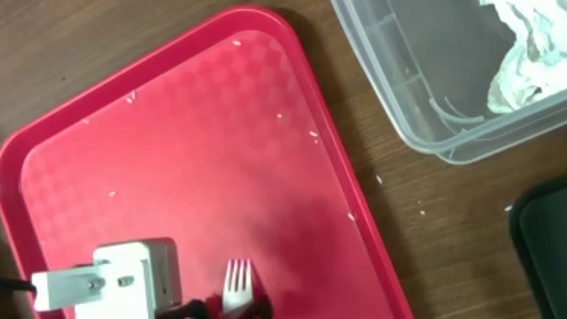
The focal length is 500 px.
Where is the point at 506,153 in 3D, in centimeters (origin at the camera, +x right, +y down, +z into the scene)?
(15.1, -0.5, 32.0)

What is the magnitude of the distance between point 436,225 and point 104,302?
0.698 ft

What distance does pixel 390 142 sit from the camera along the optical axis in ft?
1.146

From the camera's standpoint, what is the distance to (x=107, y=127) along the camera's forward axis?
1.423 feet

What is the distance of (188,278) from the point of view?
0.399 m

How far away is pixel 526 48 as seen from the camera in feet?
0.968

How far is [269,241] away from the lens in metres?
0.375

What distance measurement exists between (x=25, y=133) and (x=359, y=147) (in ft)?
0.947

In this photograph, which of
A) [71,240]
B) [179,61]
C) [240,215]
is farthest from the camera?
[71,240]

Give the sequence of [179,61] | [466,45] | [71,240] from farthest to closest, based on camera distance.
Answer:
[71,240] → [179,61] → [466,45]

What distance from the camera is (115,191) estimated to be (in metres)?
0.428

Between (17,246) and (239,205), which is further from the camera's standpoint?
(17,246)

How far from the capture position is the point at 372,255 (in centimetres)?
34.2

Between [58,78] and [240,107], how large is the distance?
178 mm

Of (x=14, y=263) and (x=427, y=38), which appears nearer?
(x=427, y=38)

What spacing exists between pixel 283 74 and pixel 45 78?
8.83 inches

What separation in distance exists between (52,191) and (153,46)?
15.3 centimetres

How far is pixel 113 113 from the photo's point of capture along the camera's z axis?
43.2cm

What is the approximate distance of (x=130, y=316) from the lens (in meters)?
0.267

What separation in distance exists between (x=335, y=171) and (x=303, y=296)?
0.096 meters

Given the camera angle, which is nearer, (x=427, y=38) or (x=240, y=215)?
(x=427, y=38)

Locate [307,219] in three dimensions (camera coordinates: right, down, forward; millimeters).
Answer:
(19, 44, 365)

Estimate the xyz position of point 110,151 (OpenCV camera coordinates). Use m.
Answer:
(-0.140, -0.005, 0.431)
